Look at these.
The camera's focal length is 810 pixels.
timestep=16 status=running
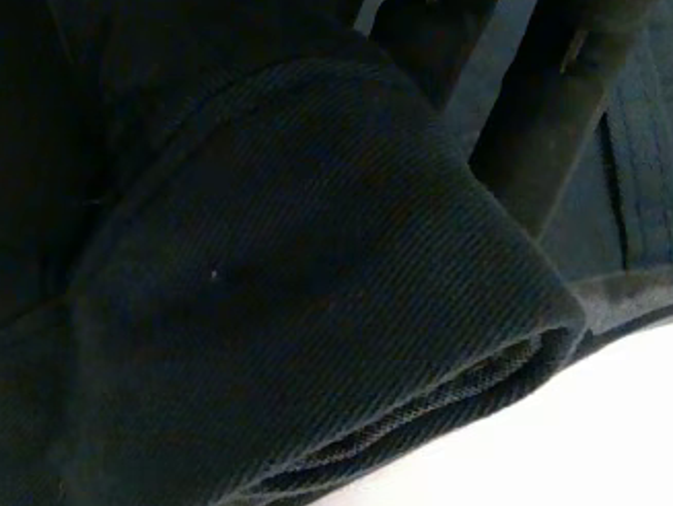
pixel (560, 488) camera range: 0.181 m
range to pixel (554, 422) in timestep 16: 0.186 m
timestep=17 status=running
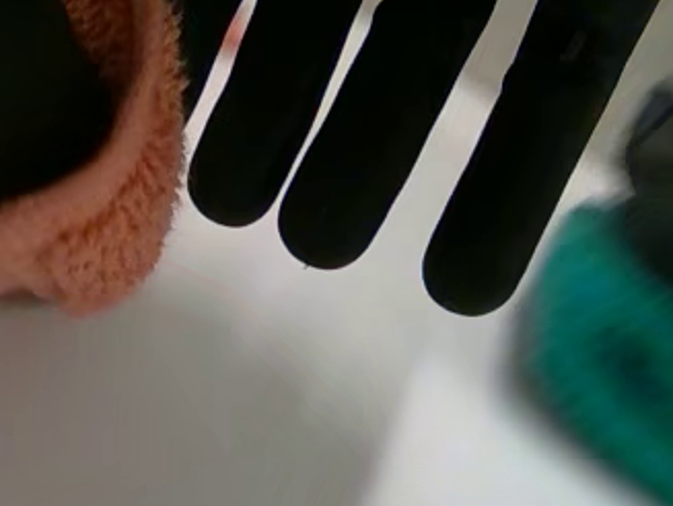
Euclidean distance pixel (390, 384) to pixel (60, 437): 0.098 m
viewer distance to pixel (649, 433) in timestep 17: 0.218 m
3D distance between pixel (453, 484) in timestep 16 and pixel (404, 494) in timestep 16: 0.012 m
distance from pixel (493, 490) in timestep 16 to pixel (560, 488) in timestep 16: 0.018 m
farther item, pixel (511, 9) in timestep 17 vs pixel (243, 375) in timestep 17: pixel (511, 9) in timestep 17
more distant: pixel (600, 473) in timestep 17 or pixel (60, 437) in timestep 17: pixel (600, 473) in timestep 17
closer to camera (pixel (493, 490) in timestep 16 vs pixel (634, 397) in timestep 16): pixel (493, 490) in timestep 16
